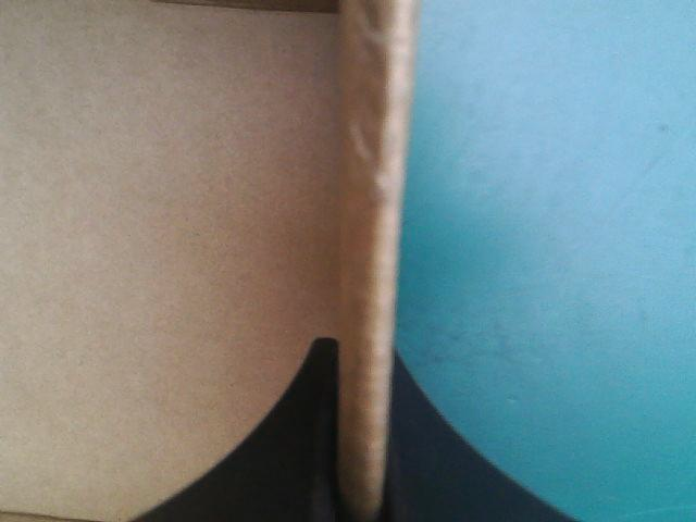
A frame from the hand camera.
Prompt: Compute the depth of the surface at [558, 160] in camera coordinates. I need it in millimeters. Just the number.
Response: 154

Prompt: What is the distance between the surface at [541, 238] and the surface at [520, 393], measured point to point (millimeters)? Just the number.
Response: 51

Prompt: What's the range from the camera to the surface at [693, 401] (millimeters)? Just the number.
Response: 169

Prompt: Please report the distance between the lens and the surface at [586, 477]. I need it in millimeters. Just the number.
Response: 177

